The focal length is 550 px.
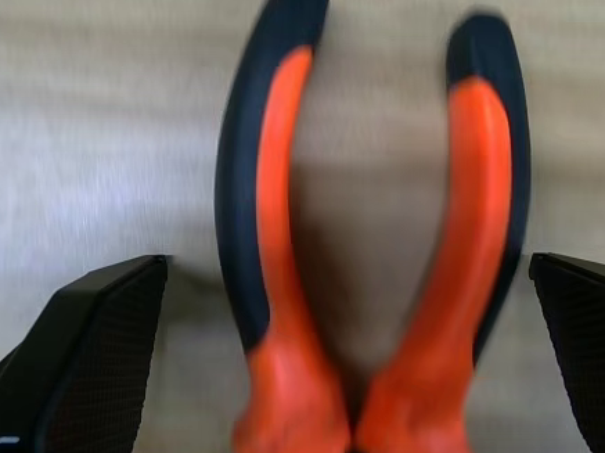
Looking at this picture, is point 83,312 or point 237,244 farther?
point 237,244

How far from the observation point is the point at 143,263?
0.293 feet

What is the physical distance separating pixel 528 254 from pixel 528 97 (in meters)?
0.03

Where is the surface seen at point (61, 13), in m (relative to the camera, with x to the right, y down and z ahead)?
(-0.049, -0.044, 0.109)

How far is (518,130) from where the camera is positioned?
0.10m

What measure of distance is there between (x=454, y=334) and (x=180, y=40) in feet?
0.26

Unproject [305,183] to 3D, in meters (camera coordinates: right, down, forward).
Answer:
(0.001, -0.009, 0.112)

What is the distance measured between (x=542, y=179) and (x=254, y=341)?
7.1 cm

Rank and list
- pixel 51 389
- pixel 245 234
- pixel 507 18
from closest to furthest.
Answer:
pixel 51 389 < pixel 245 234 < pixel 507 18

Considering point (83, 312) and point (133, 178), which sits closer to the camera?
point (83, 312)

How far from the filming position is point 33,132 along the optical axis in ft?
0.35

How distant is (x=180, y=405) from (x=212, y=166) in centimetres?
4.8

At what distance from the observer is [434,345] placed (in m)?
0.10

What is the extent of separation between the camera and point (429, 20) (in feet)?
0.39

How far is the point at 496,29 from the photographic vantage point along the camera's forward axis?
10.7 centimetres

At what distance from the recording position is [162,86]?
4.38 inches

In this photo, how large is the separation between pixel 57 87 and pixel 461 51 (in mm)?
81

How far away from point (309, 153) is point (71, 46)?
53mm

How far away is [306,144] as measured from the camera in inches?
4.43

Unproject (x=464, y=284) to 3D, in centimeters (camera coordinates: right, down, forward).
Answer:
(2.9, 1.0, 9.9)

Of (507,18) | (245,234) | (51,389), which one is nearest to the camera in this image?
(51,389)

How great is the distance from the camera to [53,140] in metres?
0.11

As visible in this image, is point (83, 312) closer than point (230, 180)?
Yes
